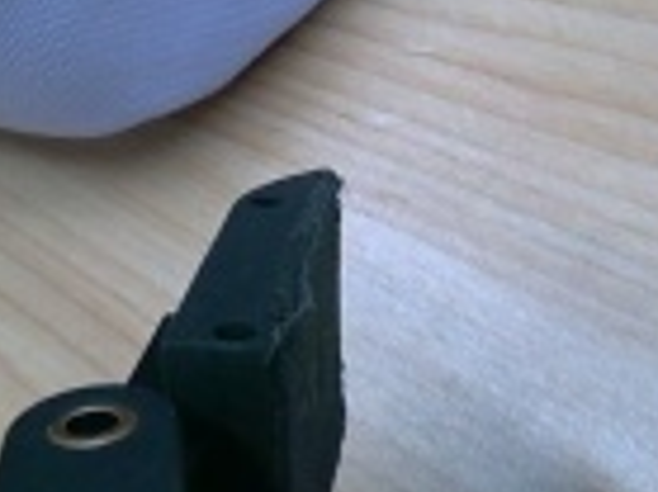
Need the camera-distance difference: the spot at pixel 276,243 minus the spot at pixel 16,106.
-1.7 inches
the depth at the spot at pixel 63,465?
2.6 inches
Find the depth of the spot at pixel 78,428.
2.8 inches
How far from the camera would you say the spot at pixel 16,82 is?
5.0 inches
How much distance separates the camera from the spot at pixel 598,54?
6.2 inches
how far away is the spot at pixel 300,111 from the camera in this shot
6.1 inches
